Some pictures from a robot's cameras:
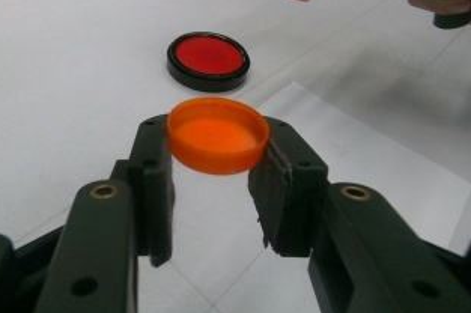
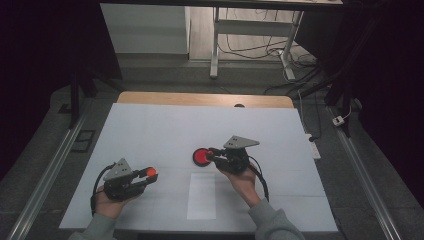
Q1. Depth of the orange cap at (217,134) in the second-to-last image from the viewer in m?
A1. 0.109

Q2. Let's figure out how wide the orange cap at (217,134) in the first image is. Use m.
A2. 0.031

